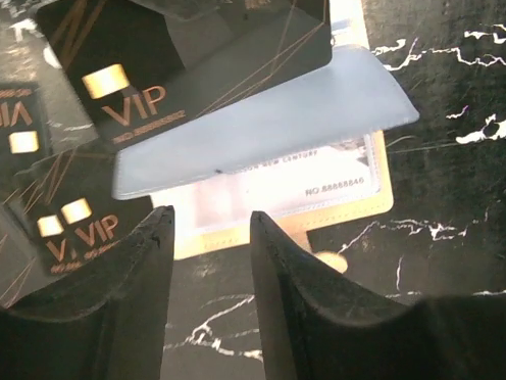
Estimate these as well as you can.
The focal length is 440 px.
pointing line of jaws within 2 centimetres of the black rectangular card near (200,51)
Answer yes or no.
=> no
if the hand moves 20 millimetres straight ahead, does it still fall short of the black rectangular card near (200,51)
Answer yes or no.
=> yes
